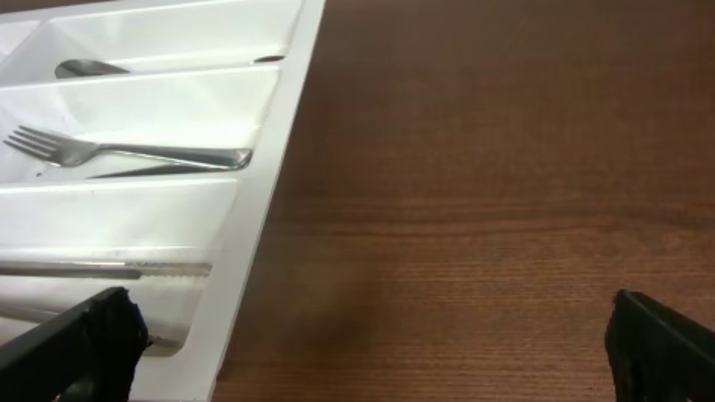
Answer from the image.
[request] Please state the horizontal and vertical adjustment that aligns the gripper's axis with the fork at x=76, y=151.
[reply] You'd move 23.8 centimeters left and 10.4 centimeters down.
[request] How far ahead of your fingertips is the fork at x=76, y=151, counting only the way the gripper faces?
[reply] Looks like 27.6 centimeters.
